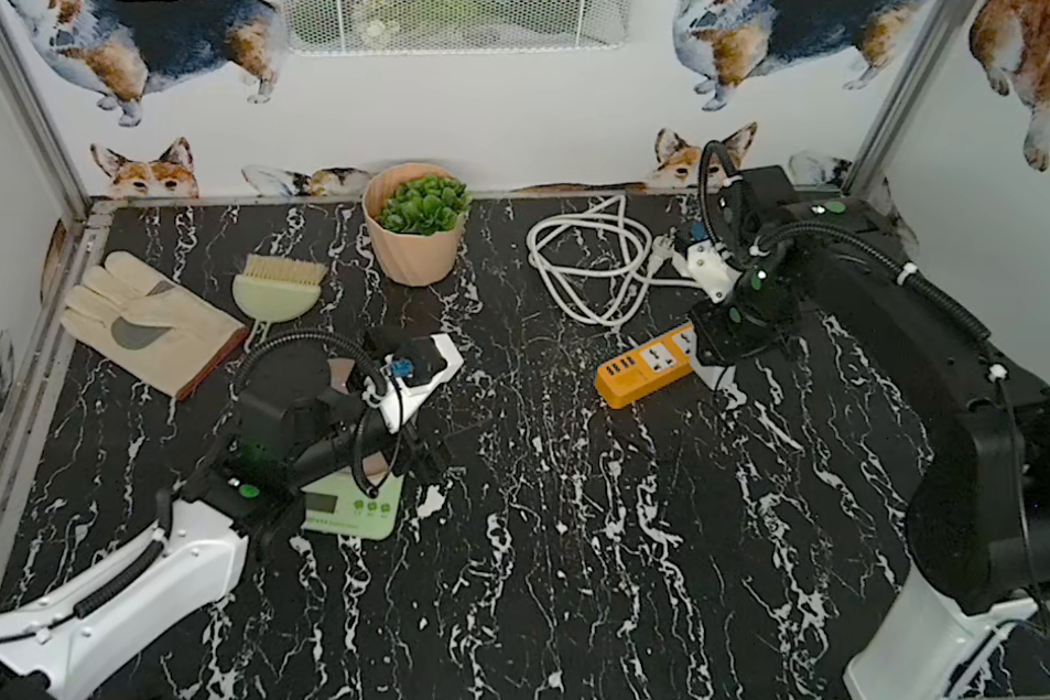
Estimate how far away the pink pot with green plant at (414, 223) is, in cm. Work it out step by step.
Physical span ≈ 12.3 cm
Opposite edges: (366, 223), (462, 223)
Span in pixels = 462 − 366 = 96 px
Focal length ≈ 820 px
Distance = focal length × physical span ÷ span in pixels = 820 × 12.3 ÷ 96 = 105.1 cm
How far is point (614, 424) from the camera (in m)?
0.992
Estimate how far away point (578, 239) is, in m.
1.193
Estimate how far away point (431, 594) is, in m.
0.870
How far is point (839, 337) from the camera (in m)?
1.080
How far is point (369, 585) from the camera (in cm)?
87.5
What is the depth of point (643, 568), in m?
0.887
